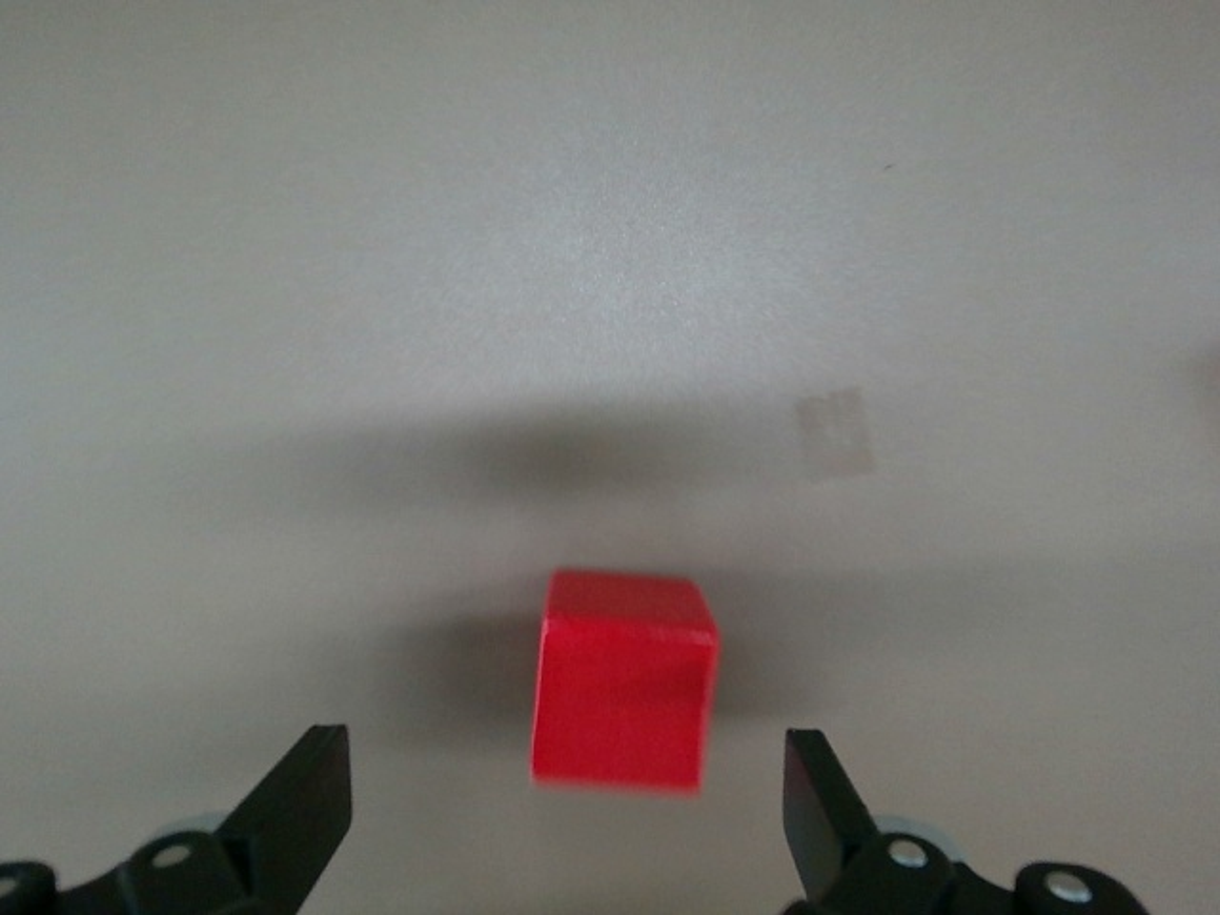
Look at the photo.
Operator: Looking at the red block at pixel (630, 639) and the small pale scrap, which would measure shorter in length if you took a ruler to it?
Robot: small pale scrap
Operator: Versus the small pale scrap, is the red block at pixel (630, 639) further right or further left in the image?
Robot: left
Operator: Considering only the image's vertical axis, to reach the red block at pixel (630, 639), which way does the small pale scrap need to move?
Robot: down
